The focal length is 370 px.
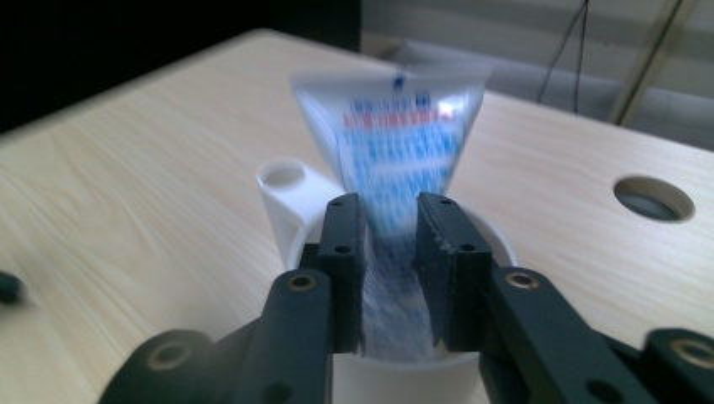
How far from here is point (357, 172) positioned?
0.341 ft

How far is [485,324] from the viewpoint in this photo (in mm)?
77

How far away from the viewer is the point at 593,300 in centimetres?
21.5

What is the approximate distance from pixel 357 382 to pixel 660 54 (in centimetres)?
145.0

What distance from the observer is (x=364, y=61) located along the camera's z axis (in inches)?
18.68

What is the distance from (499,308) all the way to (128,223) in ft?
1.006

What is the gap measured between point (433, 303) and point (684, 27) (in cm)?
141.0

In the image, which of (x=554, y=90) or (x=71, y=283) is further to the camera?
(x=554, y=90)

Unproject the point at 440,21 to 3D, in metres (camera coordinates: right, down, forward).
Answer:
(0.326, -0.702, 1.416)

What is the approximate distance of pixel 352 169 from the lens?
0.342 ft

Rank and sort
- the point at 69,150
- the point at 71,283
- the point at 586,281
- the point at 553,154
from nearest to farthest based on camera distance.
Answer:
the point at 586,281 < the point at 71,283 < the point at 553,154 < the point at 69,150

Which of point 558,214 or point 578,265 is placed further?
point 558,214

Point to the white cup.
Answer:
[480, 234]

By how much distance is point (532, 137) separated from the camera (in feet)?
1.090

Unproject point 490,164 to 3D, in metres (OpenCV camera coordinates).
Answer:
(0.114, -0.032, 0.310)

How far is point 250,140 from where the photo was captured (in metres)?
0.364

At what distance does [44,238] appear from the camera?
0.288 meters

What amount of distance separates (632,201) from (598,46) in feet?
3.822
